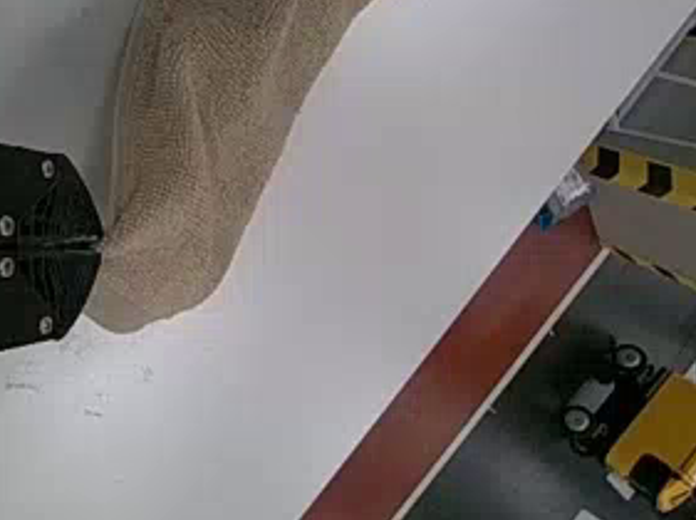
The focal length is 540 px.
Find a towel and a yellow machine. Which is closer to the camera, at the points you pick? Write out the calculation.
Towel: pixel (248, 11), depth ≈ 22.7 cm
Yellow machine: pixel (645, 419), depth ≈ 326.9 cm
Depths: 22.7 < 326.9
Answer: towel
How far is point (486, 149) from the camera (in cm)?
40.7
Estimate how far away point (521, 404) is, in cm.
305.0
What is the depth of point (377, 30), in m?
0.301
